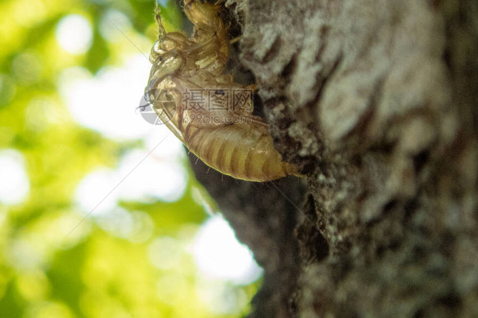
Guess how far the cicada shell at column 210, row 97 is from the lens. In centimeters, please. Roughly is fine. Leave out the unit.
8
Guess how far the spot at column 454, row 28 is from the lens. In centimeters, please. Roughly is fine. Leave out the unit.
4
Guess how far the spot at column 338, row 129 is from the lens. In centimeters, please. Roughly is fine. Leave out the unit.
5
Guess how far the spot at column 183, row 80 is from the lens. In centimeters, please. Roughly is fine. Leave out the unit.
8
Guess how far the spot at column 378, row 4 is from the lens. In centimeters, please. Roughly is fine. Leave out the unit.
5
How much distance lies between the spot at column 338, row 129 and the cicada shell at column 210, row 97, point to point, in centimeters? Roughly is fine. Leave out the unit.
3
